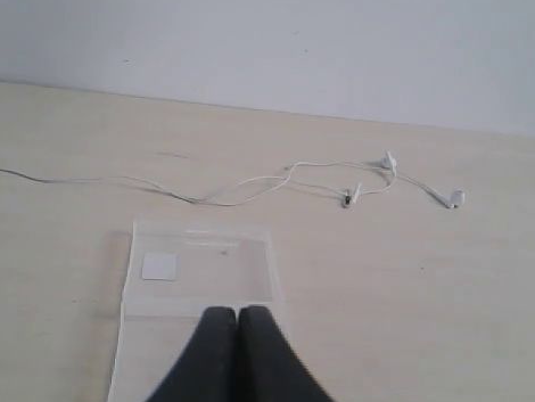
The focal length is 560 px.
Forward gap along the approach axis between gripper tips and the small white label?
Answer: 28.4cm
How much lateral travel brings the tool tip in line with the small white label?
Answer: left: 5.6cm
